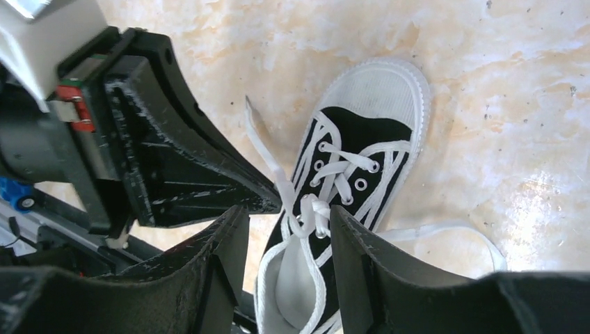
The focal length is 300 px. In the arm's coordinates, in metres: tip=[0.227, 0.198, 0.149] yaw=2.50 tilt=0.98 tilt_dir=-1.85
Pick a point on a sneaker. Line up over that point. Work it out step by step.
Sneaker: pixel (363, 138)
Going straight down, the gripper lands at: (338, 199)
Error right in the picture ≈ 0.016 m
Error up in the picture ≈ 0.044 m
Picture right, in the arm's axes = (cos(yaw), sin(yaw)) = (cos(2.50), sin(2.50)) = (-0.801, 0.598)
Picture up, in the arm's axes = (-sin(yaw), cos(yaw)) = (-0.598, -0.801)
Move = error right × picture right + error up × picture up = 0.016 × (-0.801, 0.598) + 0.044 × (-0.598, -0.801) = (-0.039, -0.026) m
Target = tip + move = (0.227, 0.198) + (-0.039, -0.026) = (0.188, 0.172) m
Distance to move = √((-0.039)² + (-0.026)²) = 0.047 m
Lined up before moving (within 0.02 m)? 0.047 ≥ 0.02, so no
